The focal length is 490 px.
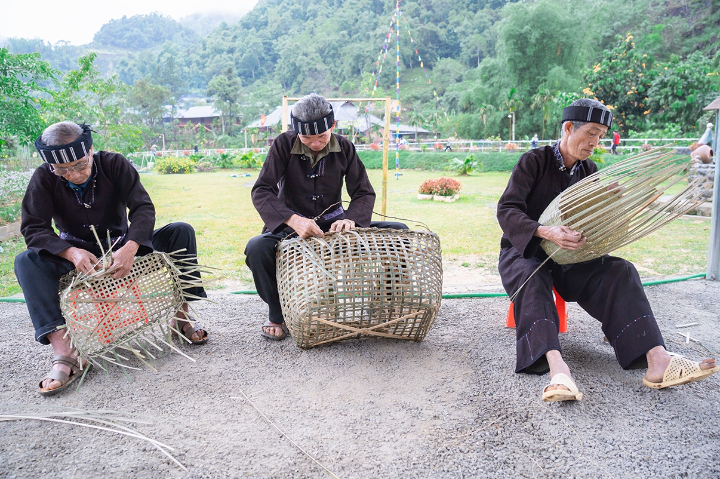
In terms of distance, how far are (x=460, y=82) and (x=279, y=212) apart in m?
28.5

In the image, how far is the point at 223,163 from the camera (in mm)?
14359

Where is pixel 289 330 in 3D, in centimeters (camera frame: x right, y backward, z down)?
(-33, -231, 43)

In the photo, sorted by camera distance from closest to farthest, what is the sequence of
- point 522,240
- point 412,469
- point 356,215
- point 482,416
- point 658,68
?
point 412,469
point 482,416
point 522,240
point 356,215
point 658,68

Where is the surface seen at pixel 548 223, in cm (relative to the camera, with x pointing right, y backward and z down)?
(78, -201, -7)

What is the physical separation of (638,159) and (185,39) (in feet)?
96.7

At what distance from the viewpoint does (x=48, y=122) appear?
6121mm

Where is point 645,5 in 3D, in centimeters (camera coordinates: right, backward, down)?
(1176, -2012, -962)

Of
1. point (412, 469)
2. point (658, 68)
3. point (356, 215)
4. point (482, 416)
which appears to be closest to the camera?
point (412, 469)

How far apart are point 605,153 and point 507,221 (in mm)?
10626

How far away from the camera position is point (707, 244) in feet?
17.2

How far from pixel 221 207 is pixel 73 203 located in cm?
569

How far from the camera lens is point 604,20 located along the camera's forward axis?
68.0 ft

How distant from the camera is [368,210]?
2.51 meters

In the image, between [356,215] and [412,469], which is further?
[356,215]

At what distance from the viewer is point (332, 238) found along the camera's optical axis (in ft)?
7.04

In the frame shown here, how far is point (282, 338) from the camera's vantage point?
2408mm

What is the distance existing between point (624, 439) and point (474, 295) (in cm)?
163

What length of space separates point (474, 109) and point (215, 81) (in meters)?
12.3

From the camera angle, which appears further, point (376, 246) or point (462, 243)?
point (462, 243)

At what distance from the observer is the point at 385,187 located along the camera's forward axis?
464cm

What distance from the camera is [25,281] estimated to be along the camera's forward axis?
6.59 feet

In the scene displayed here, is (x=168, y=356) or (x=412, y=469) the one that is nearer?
(x=412, y=469)
